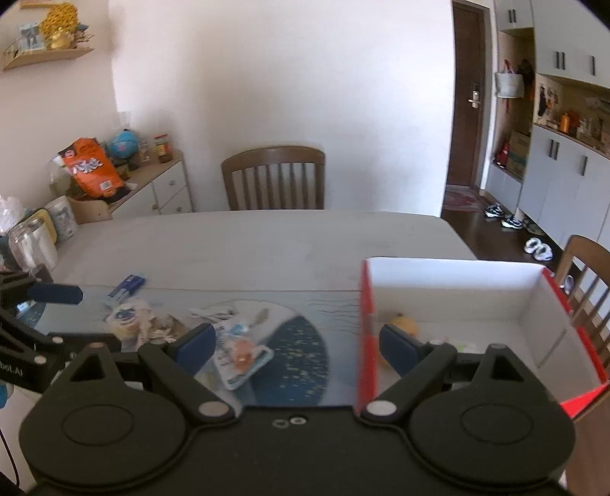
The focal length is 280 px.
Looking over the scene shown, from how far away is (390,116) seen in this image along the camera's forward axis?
1071 millimetres

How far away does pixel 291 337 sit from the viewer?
378 millimetres

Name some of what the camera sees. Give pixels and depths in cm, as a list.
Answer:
- chair [273, 177]: 124.2 cm

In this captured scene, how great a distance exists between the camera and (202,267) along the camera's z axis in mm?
524

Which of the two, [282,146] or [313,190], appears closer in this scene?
[282,146]

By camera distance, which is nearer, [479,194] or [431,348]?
[431,348]

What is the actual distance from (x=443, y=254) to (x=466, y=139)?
2.700 m

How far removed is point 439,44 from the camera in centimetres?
83.0

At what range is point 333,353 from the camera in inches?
13.91

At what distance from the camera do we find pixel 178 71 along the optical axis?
0.990 m

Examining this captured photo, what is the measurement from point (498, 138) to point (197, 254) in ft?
9.727

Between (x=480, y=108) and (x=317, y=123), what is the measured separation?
2.275 meters

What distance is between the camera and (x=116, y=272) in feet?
1.734

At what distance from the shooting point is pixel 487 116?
2.100 m

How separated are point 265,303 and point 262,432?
1.277ft

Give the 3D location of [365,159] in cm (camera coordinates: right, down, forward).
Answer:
(30.5, -46.5, 120.2)

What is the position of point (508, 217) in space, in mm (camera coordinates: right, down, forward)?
(1869, -401, 2001)
